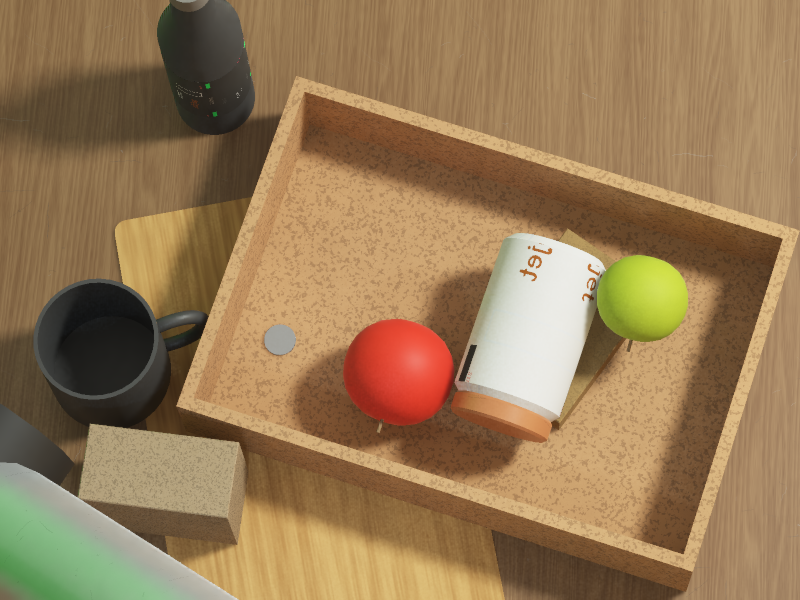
the coin @ x=279, y=339 camera distance (centimeters):
228
the box @ x=165, y=483 depth from viewpoint (centimeters):
217
the mug @ x=108, y=351 z-depth (centimeters):
229
